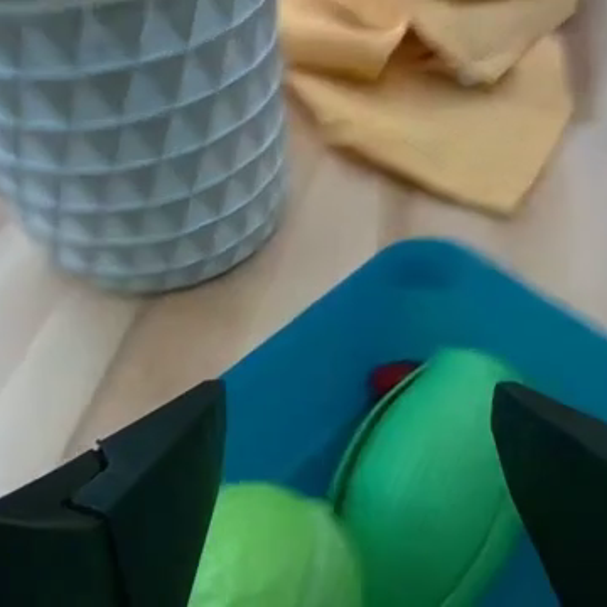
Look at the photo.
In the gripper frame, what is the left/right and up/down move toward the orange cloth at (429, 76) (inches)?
2.7 to the right and 3.1 up
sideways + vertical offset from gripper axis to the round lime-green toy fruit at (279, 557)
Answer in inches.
0.8 to the left and 2.4 down
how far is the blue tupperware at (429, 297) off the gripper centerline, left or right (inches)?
1.5 to the right
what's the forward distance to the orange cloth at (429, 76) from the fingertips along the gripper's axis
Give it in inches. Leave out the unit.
12.1
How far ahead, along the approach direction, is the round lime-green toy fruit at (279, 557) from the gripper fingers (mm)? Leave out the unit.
23
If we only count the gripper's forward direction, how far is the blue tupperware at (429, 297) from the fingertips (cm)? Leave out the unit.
11.9
